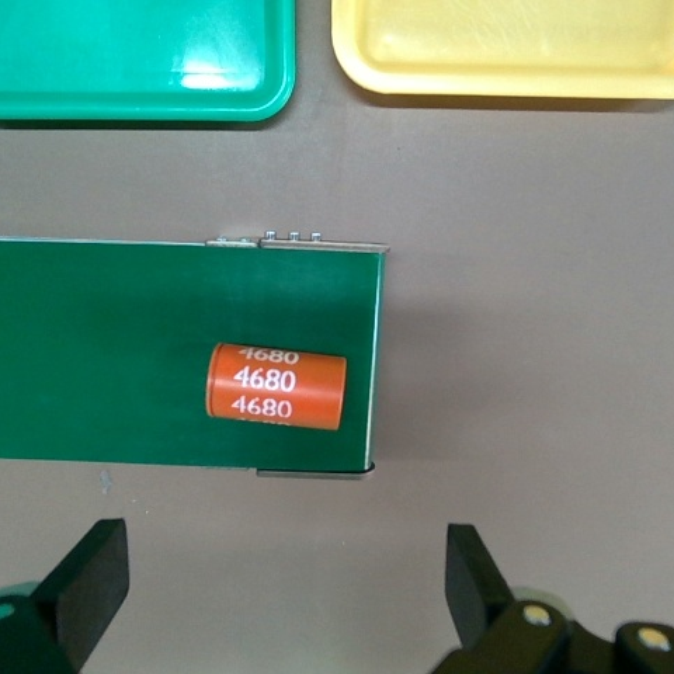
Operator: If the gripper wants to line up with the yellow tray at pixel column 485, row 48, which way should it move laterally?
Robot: right
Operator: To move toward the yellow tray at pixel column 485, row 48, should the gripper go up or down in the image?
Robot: up
